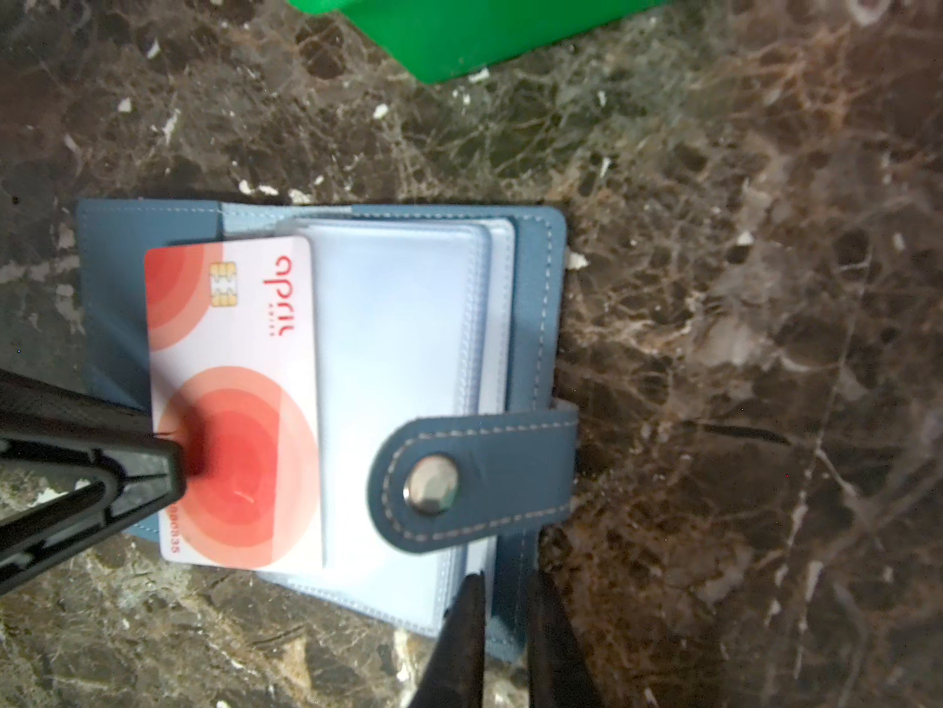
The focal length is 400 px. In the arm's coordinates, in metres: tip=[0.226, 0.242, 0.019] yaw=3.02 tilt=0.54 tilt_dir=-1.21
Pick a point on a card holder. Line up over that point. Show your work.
Card holder: at (504, 448)
Going straight down, the gripper lands at: (509, 580)
Error right in the image ≈ 0.005 m
Error up in the image ≈ 0.035 m
Image right, in the arm's axes = (cos(yaw), sin(yaw)) = (cos(3.02), sin(3.02)) = (-0.993, 0.121)
Image up, in the arm's axes = (-sin(yaw), cos(yaw)) = (-0.121, -0.993)
Move = error right × image right + error up × image up = 0.005 × (-0.993, 0.121) + 0.035 × (-0.121, -0.993) = (-0.009, -0.034) m
New position = tip + move = (0.226, 0.242) + (-0.009, -0.034) = (0.217, 0.208) m
Length of the move = √((-0.009)² + (-0.034)²) = 0.035 m
Lined up before the move (within 0.02 m)? 0.035 ≥ 0.02, so no
